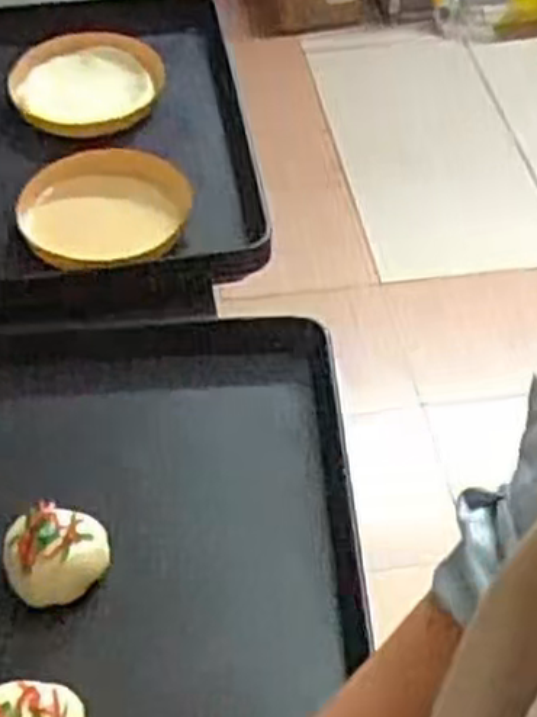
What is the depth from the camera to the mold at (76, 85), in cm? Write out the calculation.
Edges: (6, 83), (165, 83)
Physical size across the view: about 15.5 cm
Size in pixels = 165 - 6 = 159 px
Focal length: about 1040 px
Distance = focal length * physical size / size in pixels = 1040 * 15.5 / 159 = 101.4 cm
